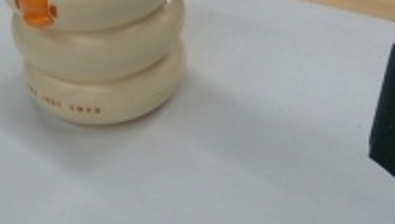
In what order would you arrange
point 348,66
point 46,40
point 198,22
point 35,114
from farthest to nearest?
1. point 198,22
2. point 348,66
3. point 35,114
4. point 46,40

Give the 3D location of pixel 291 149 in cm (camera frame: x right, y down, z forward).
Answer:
(4.8, 1.9, 26.7)

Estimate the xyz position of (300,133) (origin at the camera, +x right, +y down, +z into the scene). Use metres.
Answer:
(0.055, 0.011, 0.276)

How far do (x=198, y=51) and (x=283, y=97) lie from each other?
0.229ft

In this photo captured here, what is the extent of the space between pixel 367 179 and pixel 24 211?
0.555ft

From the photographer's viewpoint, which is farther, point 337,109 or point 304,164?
point 337,109

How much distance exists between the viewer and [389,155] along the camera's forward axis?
0.099 meters

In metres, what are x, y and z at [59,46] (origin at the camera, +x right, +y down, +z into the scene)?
(-0.071, -0.033, 0.235)

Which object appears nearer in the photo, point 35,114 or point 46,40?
point 46,40

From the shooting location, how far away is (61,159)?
0.257 m

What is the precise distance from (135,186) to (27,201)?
56mm

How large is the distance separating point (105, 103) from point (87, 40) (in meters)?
0.041

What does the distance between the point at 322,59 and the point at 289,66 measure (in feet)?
0.074

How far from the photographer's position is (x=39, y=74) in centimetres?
26.2

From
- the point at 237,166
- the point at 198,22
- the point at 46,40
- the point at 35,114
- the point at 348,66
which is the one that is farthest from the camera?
the point at 198,22

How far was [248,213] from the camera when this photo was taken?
0.235 meters

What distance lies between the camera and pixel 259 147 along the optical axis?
0.267 meters

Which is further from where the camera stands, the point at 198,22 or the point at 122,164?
the point at 198,22

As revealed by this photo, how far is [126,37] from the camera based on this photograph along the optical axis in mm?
240

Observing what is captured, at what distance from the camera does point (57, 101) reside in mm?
261

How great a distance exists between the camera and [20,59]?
0.327 m

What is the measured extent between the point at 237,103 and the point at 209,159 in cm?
5.0

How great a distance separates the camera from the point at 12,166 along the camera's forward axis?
25.2cm
